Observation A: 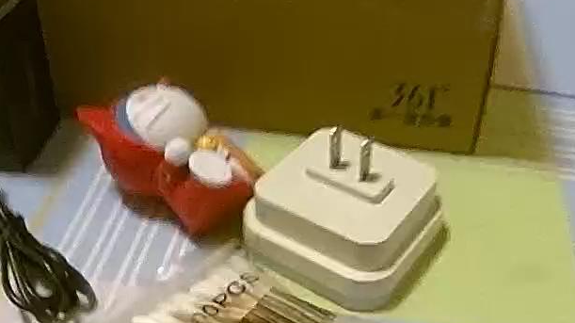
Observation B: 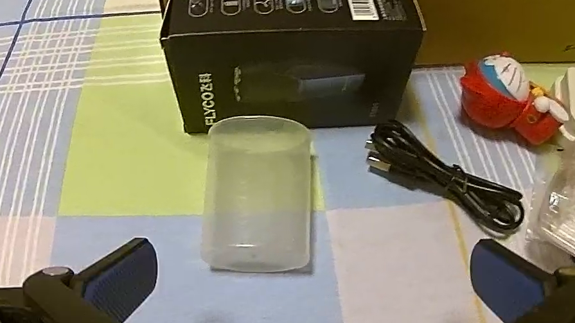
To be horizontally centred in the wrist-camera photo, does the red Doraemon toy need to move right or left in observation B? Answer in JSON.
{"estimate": "left"}
